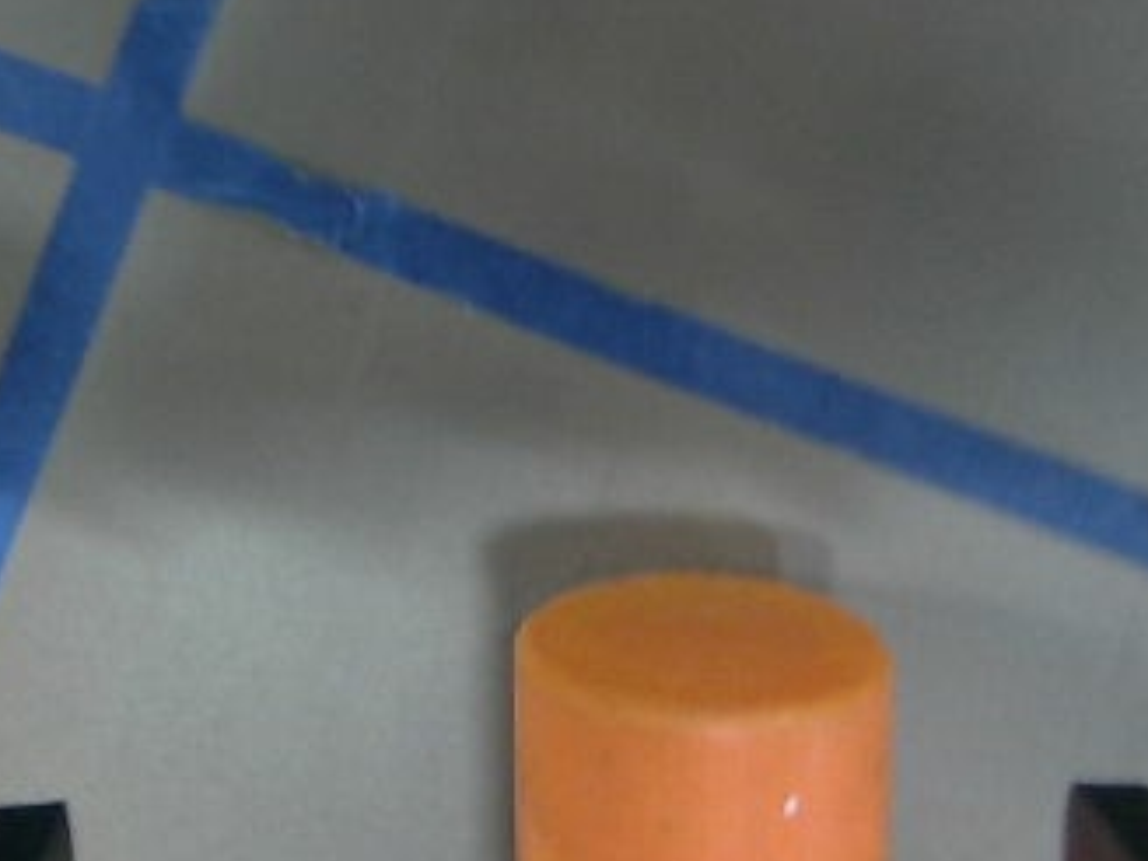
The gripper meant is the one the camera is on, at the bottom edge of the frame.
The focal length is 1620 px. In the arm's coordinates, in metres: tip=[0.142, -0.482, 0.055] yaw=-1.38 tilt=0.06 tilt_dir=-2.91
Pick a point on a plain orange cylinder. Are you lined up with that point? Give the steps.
Plain orange cylinder: pixel (701, 810)
Spot straight below the gripper: (527, 648)
Offset right in the image ≈ 0.020 m
Offset up in the image ≈ -0.015 m
Image right, in the arm's axes = (cos(yaw), sin(yaw)) = (cos(-1.38), sin(-1.38)) = (0.190, -0.982)
Image up, in the arm's axes = (-sin(yaw), cos(yaw)) = (0.982, 0.190)
Move = offset right · image right + offset up · image up = 0.020 · (0.190, -0.982) + (-0.015) · (0.982, 0.190) = (-0.011, -0.022) m
New position = tip + move = (0.142, -0.482) + (-0.011, -0.022) = (0.131, -0.504) m
Length of the move = √((-0.011)² + (-0.022)²) = 0.025 m
Lined up (within 0.02 m)? 0.025 ≥ 0.02, so no
